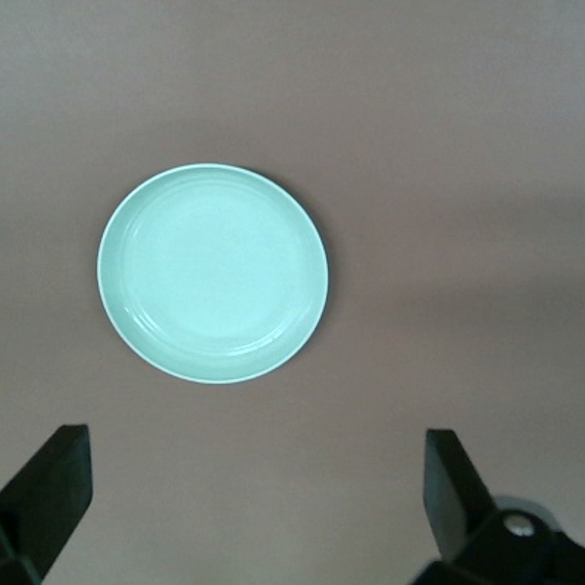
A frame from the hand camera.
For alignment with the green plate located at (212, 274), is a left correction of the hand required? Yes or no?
yes
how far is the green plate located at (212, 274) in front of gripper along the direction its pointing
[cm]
Estimated 34.7 cm.
